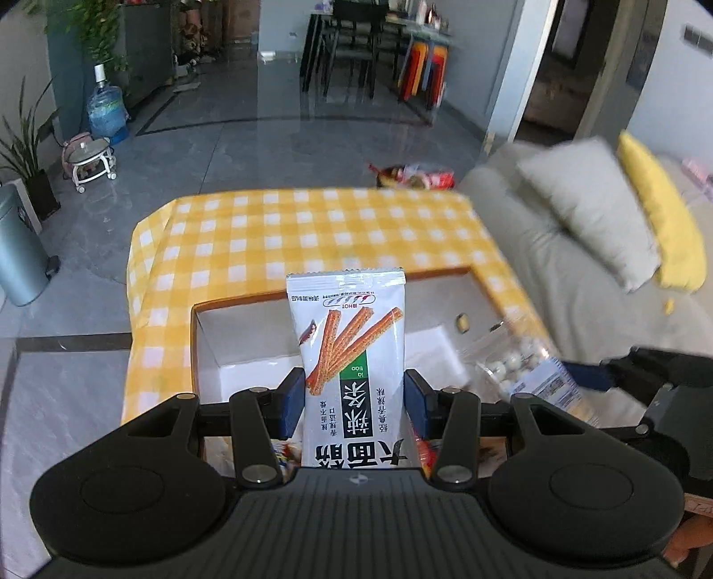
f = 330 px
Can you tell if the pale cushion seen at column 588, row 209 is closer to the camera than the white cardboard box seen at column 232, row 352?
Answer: nope
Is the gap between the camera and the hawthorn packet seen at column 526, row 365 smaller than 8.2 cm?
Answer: nope
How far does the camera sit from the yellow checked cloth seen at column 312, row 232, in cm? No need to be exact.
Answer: around 53 cm
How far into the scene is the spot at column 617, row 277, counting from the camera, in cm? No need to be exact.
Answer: around 57 cm
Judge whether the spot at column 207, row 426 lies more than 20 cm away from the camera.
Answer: nope
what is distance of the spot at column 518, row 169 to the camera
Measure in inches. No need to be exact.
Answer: around 27 in
